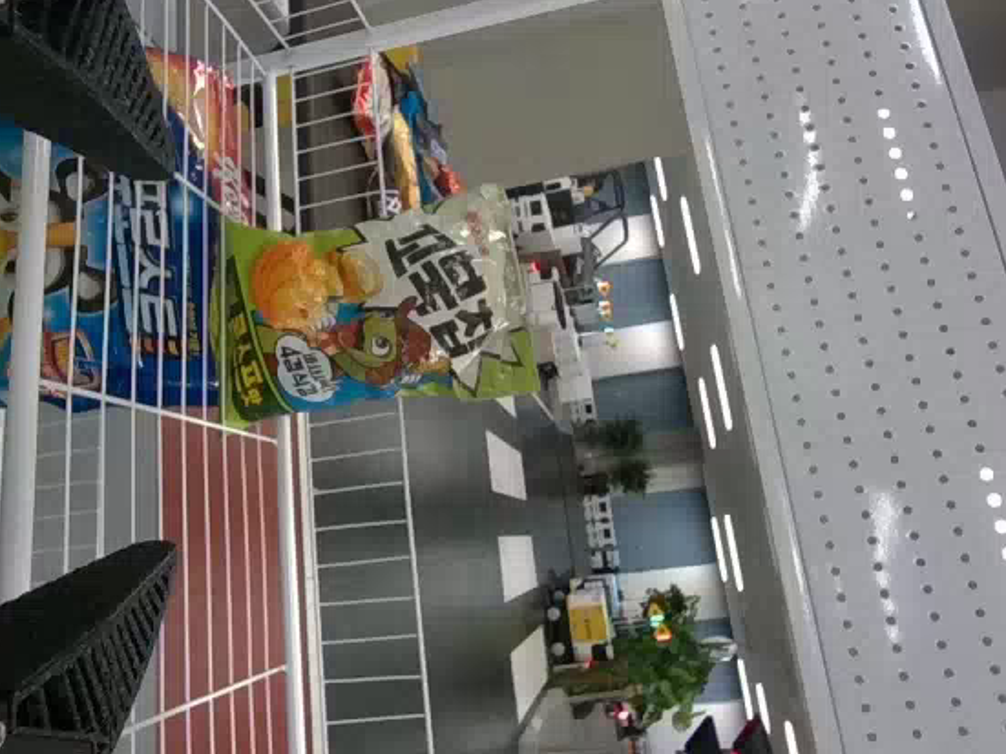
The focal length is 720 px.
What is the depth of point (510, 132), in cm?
222.1
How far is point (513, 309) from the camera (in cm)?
49.2
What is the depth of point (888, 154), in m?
0.479
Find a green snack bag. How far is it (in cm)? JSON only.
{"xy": [406, 305], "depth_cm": 47.7}
